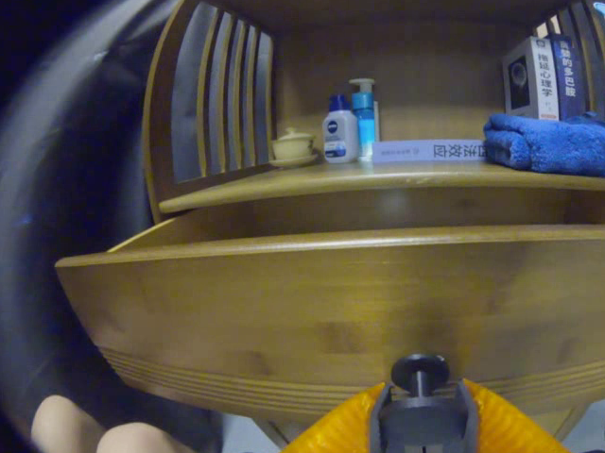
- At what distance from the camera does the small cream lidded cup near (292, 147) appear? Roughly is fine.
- About 52 cm from the camera.
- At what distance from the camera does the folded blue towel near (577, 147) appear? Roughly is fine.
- About 18 cm from the camera.
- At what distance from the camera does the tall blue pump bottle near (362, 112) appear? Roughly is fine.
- About 49 cm from the camera.
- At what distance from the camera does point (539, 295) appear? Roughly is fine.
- About 10 cm from the camera.
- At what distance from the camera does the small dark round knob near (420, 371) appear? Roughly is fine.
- About 12 cm from the camera.
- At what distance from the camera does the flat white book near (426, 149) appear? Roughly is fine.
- About 39 cm from the camera.
